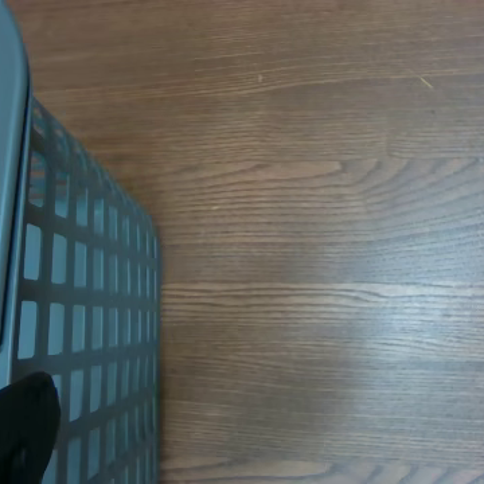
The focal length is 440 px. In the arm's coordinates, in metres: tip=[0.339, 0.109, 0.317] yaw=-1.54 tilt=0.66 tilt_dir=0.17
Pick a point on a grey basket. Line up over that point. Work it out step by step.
Grey basket: pixel (7, 274)
Where the gripper would land: (319, 348)
Error right in the image ≈ -0.108 m
Error up in the image ≈ 0.034 m
Image right, in the arm's axes = (cos(yaw), sin(yaw)) = (cos(-1.54), sin(-1.54)) = (0.031, -1.000)
Image up, in the arm's axes = (-sin(yaw), cos(yaw)) = (1.000, 0.031)
Move = error right × image right + error up × image up = -0.108 × (0.031, -1.000) + 0.034 × (1.000, 0.031) = (0.031, 0.109) m
Goal = tip + move = (0.339, 0.109) + (0.031, 0.109) = (0.370, 0.218) m
Distance to move = √(0.031² + 0.109²) = 0.113 m
Lined up already (within 0.02 m)? 0.113 ≥ 0.02, so no
